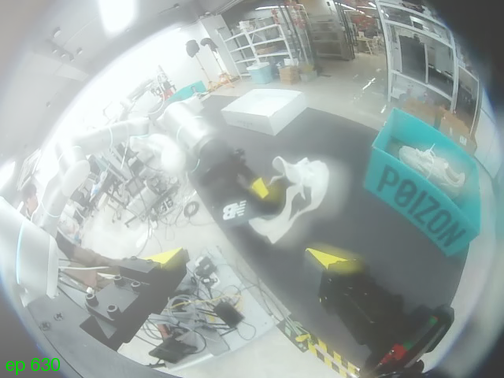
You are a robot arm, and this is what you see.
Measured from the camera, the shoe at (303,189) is 41.6 centimetres away.
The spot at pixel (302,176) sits 41.9 centimetres from the camera.
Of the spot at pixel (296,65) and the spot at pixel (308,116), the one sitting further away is the spot at pixel (296,65).
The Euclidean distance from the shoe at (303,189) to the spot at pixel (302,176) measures 3.5 centimetres.
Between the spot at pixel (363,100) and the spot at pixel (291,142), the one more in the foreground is the spot at pixel (291,142).
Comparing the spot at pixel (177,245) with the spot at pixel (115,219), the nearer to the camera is the spot at pixel (177,245).
